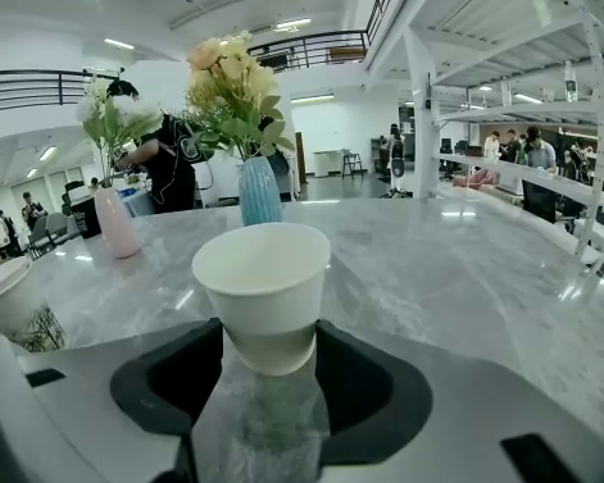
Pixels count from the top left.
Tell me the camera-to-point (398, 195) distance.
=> Estimated at 2.567 meters.
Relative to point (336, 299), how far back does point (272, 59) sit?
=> It's 3.317 meters deeper.
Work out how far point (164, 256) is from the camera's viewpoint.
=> Depth: 0.262 meters.
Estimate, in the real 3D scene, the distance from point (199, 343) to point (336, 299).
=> Approximately 0.131 meters.
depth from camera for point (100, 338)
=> 0.115 meters from the camera.
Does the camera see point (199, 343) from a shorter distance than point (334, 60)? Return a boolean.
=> true
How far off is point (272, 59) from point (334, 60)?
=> My estimate is 1.465 meters.
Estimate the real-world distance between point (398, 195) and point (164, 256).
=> Approximately 2.856 meters.
